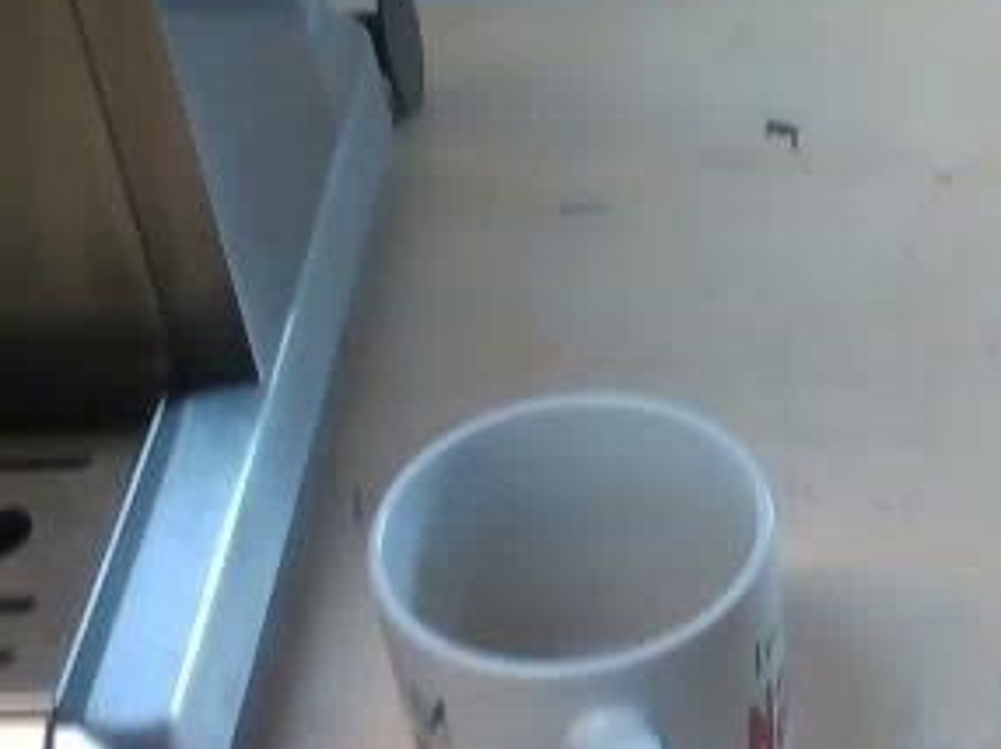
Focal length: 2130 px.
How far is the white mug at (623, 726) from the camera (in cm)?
43.7
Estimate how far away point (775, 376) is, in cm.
61.1
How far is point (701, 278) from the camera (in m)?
0.65
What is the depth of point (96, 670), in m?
0.46
